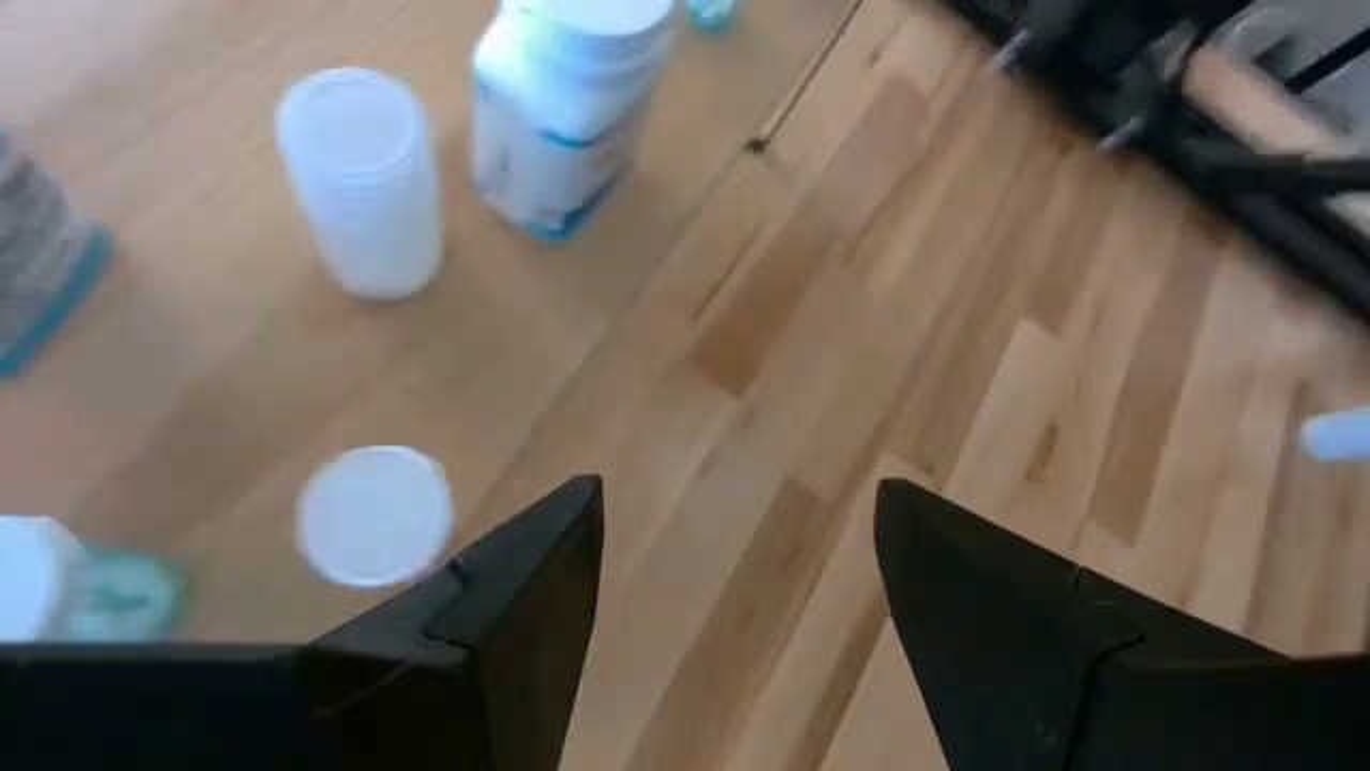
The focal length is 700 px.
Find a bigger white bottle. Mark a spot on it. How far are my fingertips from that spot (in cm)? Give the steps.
Where the fingertips would meet: pixel (754, 512), depth ~ 11.0 cm
Bigger white bottle: pixel (568, 56), depth ~ 15.5 cm
Forward = object depth - fingertip depth = 15.5 - 11.0 = 4.5 cm
Right of the fingertips ~ -3.7 cm
Down from the fingertips ~ -9.4 cm
Distance = sqrt(forward**2 + right**2 + down**2) = sqrt(4.5**2 + (-3.7)**2 + (-9.4)**2) = 11.1 cm
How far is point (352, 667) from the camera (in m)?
0.040
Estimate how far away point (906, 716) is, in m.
0.364
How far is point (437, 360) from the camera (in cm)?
20.3
